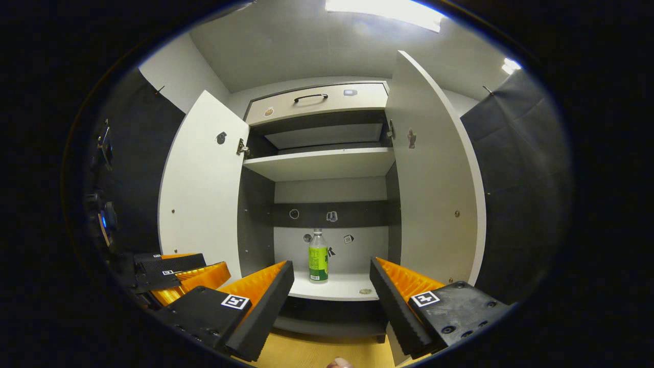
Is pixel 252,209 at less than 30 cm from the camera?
No.
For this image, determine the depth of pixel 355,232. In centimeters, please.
63.9 cm.
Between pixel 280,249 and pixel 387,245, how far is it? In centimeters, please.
47.4 cm.
